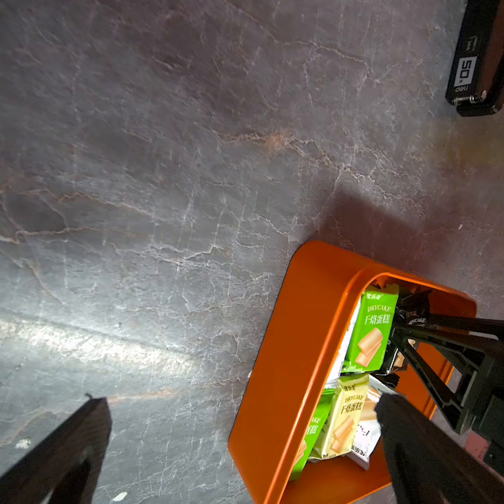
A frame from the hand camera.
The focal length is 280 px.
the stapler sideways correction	Right by 19.0cm.
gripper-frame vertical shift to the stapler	Up by 11.5cm.
